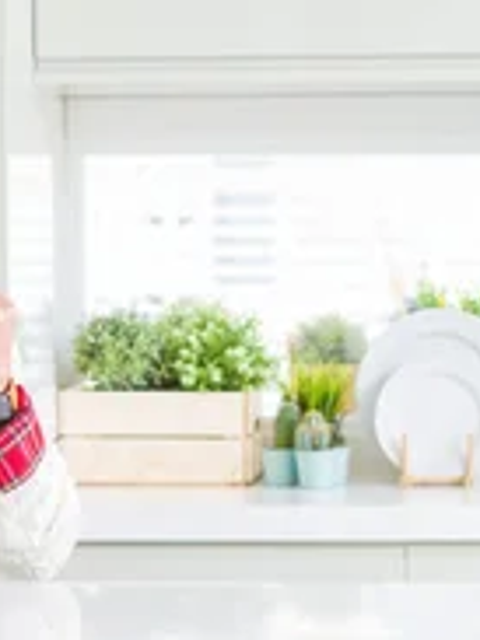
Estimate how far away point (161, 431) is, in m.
3.240
